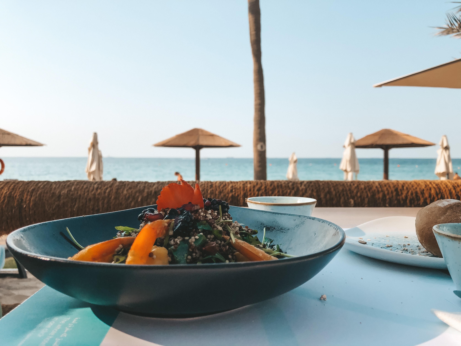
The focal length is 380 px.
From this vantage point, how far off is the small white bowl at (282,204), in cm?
51.0 cm
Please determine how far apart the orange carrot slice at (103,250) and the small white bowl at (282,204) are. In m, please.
0.268 m
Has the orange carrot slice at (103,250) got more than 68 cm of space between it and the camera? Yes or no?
no
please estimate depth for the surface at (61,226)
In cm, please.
39.3 cm
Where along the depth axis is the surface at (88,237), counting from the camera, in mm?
419 mm
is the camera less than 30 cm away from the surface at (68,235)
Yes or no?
no
